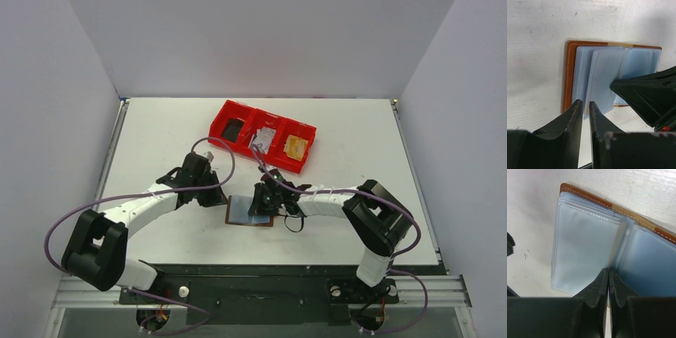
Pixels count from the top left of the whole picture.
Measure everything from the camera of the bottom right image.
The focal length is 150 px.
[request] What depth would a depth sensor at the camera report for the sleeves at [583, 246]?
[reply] 0.148m from the camera.
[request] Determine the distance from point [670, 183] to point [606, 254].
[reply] My estimate is 0.076m.
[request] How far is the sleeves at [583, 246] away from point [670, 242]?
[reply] They're about 0.078m apart.
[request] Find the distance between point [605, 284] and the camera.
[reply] 0.101m.
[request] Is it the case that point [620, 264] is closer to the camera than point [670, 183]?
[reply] no
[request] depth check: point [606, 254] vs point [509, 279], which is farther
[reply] Point [509, 279] sits farther back.
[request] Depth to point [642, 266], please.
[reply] 0.120m or so.
